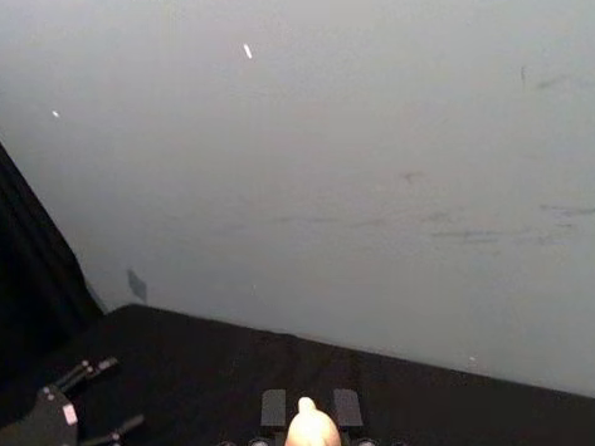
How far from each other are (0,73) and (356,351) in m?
0.70

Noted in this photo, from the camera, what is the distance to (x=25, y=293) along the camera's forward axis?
994 mm

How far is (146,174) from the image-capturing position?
685 millimetres

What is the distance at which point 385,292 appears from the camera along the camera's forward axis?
20.49 inches

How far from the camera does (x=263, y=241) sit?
1.981 feet

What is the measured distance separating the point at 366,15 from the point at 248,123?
0.18m

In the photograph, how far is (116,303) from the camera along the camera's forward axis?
100.5 cm

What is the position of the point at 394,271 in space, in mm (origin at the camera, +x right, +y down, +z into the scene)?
(97, 50, 498)

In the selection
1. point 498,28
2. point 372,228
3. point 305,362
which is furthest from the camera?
point 305,362

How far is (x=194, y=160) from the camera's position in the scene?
0.60 m

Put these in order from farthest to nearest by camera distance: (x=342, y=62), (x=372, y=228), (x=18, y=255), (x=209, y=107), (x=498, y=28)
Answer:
1. (x=18, y=255)
2. (x=209, y=107)
3. (x=372, y=228)
4. (x=342, y=62)
5. (x=498, y=28)

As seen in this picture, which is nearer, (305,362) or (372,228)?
(372,228)

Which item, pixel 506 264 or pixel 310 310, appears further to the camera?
pixel 310 310

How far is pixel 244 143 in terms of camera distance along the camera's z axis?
0.53 metres

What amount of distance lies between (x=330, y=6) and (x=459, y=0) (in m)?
0.10

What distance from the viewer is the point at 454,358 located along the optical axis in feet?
1.67

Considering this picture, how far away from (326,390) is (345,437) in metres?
0.42

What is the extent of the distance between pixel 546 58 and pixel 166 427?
0.54 meters

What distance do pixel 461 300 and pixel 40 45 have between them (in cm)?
63.3

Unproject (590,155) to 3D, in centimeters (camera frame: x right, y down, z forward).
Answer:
(19.7, -4.5, 33.7)

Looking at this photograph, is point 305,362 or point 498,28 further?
point 305,362

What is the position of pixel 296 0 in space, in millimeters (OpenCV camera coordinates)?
(-1, -181, 411)

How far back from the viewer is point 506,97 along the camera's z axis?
35.1 centimetres
